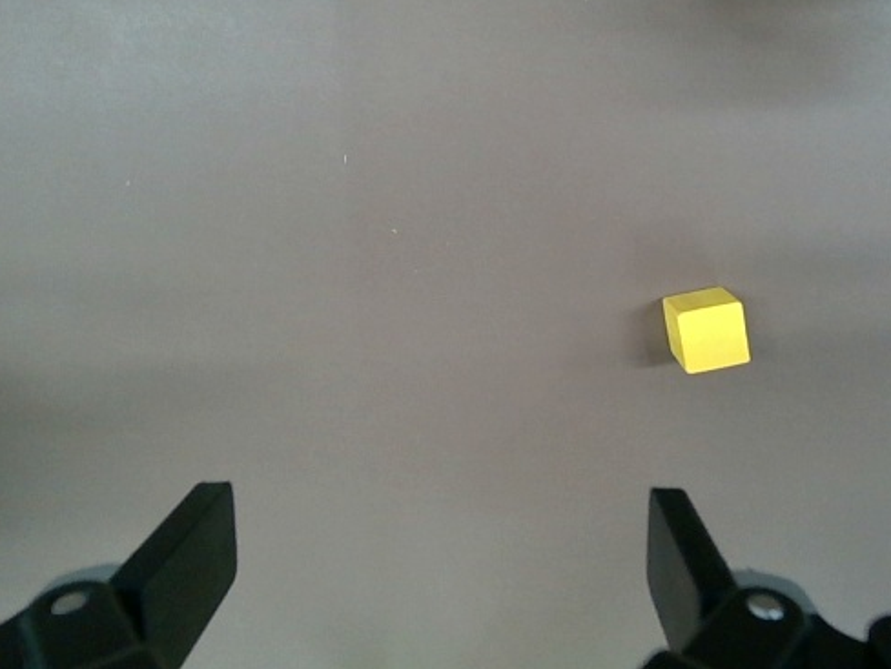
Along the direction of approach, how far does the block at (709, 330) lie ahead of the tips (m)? about 0.362 metres
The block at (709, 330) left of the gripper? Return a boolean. false
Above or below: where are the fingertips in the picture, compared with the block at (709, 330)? below
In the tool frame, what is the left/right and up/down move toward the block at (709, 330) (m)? right: 0.176 metres, then down: 0.044 metres
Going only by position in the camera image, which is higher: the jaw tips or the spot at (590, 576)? the jaw tips
